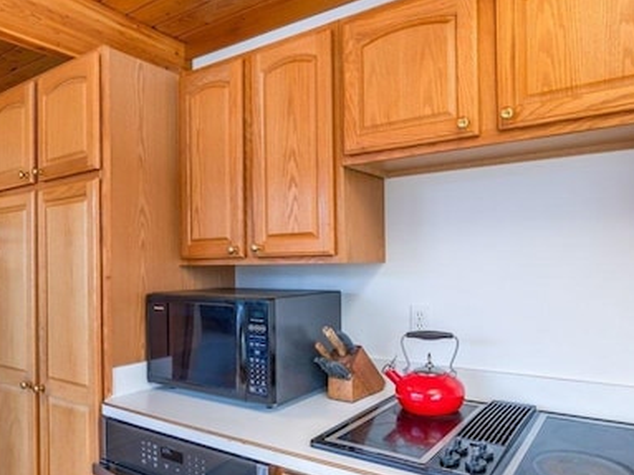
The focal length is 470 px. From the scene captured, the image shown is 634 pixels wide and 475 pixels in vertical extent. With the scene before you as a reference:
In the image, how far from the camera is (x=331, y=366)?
1.53 m

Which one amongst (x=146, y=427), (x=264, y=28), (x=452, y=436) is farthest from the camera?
(x=264, y=28)

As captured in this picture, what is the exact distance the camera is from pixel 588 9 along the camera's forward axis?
109 centimetres

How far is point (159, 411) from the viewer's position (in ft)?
4.85

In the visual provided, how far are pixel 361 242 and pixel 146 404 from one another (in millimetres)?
895

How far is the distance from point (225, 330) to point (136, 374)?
434mm

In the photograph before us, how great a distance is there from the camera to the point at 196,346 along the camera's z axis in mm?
1609

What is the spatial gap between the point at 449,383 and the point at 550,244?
53 cm

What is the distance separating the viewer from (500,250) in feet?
4.94

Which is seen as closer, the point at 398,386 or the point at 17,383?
the point at 398,386

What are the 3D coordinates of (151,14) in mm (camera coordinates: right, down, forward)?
(-723, -977, 2175)

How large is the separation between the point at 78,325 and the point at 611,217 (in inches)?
69.2

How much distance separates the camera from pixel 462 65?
126 centimetres

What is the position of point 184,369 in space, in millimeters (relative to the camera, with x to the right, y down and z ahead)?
(-455, 463, 1634)

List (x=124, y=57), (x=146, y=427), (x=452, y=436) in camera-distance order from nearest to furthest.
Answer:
(x=452, y=436) → (x=146, y=427) → (x=124, y=57)

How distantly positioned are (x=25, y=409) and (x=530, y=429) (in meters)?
1.84

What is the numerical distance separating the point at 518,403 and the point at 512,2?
1.14 metres

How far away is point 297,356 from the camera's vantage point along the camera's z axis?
5.04 feet

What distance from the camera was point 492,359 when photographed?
150 cm

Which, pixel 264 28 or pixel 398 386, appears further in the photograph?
pixel 264 28

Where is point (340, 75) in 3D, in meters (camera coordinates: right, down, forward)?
(0.08, -0.51, 1.52)

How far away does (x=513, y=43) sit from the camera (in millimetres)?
1192
